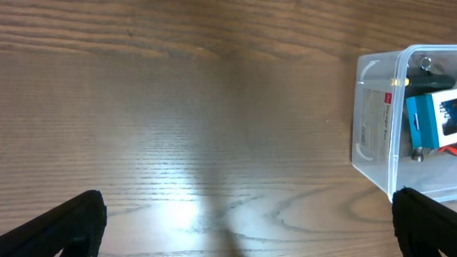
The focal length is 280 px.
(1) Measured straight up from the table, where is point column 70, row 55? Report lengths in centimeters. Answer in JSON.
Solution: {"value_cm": 0}
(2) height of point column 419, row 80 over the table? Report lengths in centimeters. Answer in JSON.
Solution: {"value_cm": 2}
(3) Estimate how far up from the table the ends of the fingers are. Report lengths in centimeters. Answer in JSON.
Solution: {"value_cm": 25}
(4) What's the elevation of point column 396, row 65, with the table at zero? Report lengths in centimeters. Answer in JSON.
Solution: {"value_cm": 9}
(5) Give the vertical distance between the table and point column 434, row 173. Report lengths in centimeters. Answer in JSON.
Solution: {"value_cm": 2}
